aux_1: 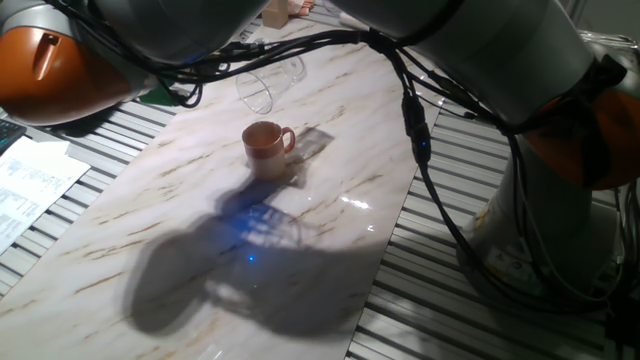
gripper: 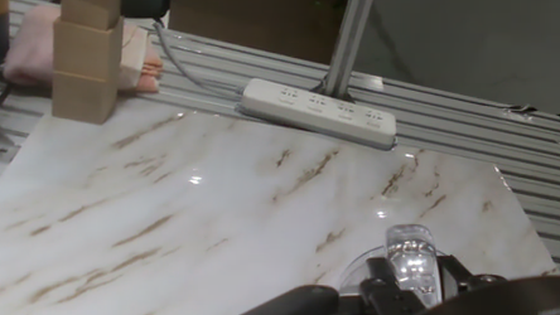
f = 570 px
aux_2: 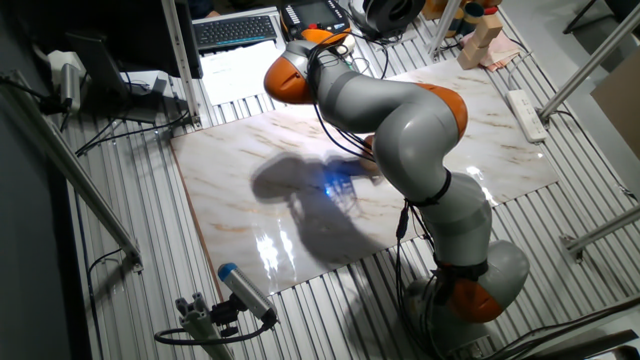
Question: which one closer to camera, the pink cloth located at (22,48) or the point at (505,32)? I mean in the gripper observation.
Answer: The pink cloth located at (22,48)

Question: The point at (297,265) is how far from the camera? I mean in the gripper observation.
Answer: 56.5 cm

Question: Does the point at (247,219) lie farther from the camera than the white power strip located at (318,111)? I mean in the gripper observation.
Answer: No

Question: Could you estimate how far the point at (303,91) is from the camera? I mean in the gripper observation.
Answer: 82.9 cm

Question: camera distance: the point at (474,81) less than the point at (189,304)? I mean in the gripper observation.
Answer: No

